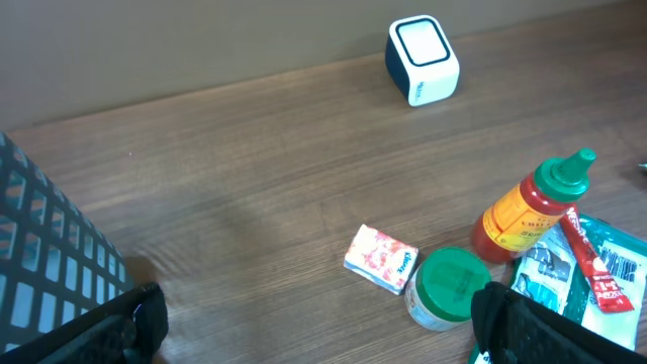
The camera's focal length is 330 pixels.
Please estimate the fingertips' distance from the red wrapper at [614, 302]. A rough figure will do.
That's about 0.42 meters.
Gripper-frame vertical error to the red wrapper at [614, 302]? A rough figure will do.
Move the gripper 0.20 meters down.
